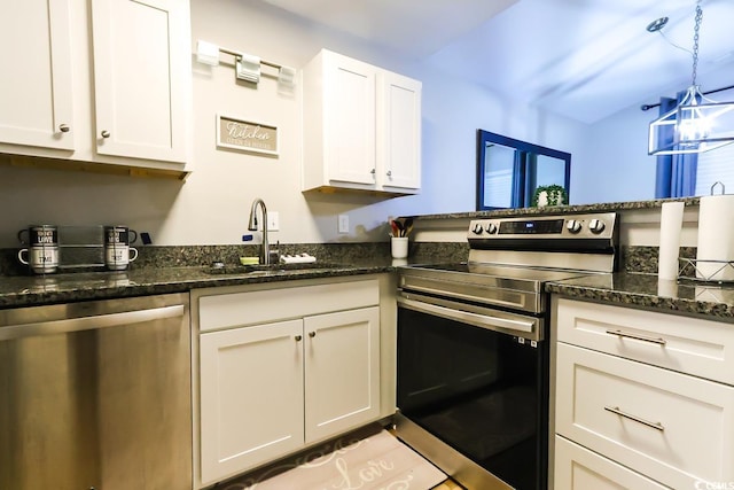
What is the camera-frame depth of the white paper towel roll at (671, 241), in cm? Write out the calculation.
Edges: (673, 201), (666, 281)
Real size across the line of sight ≈ 27.9 cm
Size in pixels = √((673 - 666)² + (281 - 201)²) = 80 px
Focal length ≈ 330 px
Depth = focal length × real size / size in pixels = 330 × 27.9 / 80 = 115.1 cm
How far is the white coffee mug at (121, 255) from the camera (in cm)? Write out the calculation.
Edges: (104, 255), (138, 255)
Real size across the line of sight ≈ 15.1 cm
Size in pixels = 138 - 104 = 34 px
Depth = focal length × real size / size in pixels = 330 × 15.1 / 34 = 146.6 cm
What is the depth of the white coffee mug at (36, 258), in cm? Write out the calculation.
Edges: (18, 259), (59, 259)
Real size across the line of sight ≈ 16.4 cm
Size in pixels = 59 - 18 = 41 px
Depth = focal length × real size / size in pixels = 330 × 16.4 / 41 = 132.0 cm
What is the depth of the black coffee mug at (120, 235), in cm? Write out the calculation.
Edges: (103, 235), (137, 235)
Real size across the line of sight ≈ 15.1 cm
Size in pixels = 137 - 103 = 34 px
Depth = focal length × real size / size in pixels = 330 × 15.1 / 34 = 146.6 cm
